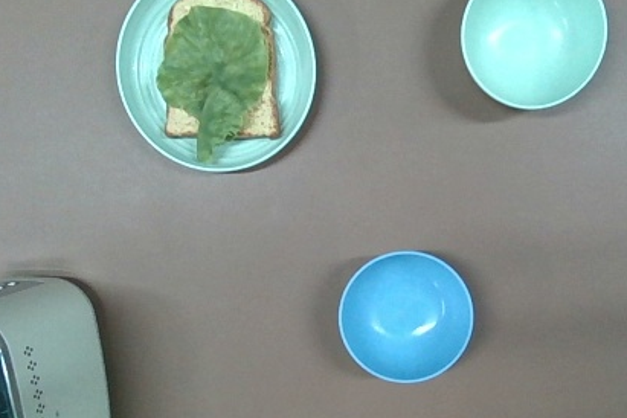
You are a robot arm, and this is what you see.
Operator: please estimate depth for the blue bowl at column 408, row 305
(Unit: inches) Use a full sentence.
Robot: The estimated depth of the blue bowl at column 408, row 305 from the camera is 25.2 inches.
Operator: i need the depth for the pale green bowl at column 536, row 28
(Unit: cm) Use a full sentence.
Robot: The camera is separated from the pale green bowl at column 536, row 28 by 58.4 centimetres.
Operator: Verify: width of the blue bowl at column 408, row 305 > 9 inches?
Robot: Nope
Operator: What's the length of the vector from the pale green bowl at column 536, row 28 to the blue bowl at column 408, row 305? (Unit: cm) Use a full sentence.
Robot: The actual distance between the pale green bowl at column 536, row 28 and the blue bowl at column 408, row 305 is close to 30.9 centimetres.
